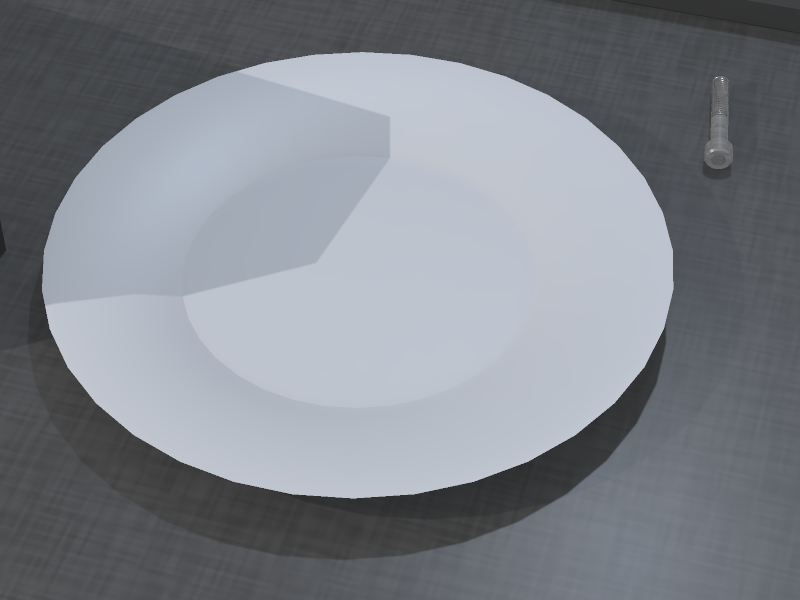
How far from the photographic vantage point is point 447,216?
0.637m

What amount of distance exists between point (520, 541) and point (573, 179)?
0.139 meters

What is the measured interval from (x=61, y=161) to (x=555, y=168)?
16.5 cm

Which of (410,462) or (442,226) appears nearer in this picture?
(410,462)

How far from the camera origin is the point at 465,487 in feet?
1.852

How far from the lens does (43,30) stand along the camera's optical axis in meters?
0.710

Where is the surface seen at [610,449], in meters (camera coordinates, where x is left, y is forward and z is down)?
(-0.061, 0.574, 0.043)

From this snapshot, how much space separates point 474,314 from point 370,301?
0.106ft

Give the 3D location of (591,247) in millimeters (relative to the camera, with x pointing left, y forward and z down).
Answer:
(-60, 617, -16)

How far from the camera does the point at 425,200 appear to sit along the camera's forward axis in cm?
64.2

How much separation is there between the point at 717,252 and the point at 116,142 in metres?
0.198

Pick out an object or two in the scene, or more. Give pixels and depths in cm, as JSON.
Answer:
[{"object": "plate", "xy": [357, 275], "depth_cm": 61.8}]

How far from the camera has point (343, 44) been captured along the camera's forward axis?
2.311 feet

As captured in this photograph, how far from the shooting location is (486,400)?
1.885 ft

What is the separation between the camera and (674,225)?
0.640 m

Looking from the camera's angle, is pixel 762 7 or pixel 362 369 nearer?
pixel 362 369

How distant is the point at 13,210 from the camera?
645 mm

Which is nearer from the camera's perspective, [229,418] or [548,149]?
[229,418]
